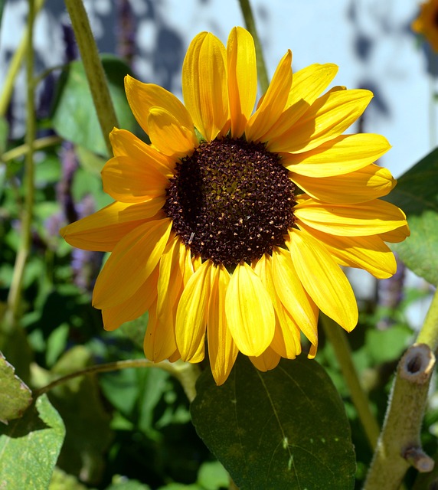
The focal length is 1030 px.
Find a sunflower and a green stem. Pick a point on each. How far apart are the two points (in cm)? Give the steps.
Sunflower: at (239, 211), depth ≈ 39.9 cm
Green stem: at (118, 365), depth ≈ 42.1 cm
Difference in the image plane ≈ 7.9 cm
Depth difference = 42.1 − 39.9 = 2.2 cm
Distance = √(difference in the image plane² + depth difference²) = √(7.9² + 2.2²) = 8.2 cm
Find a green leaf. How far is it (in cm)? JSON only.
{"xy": [80, 418], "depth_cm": 55.4}
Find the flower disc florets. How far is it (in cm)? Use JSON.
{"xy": [231, 200], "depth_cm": 39.8}
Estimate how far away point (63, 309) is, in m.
0.66
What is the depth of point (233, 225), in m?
0.40
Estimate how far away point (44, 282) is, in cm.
75.4
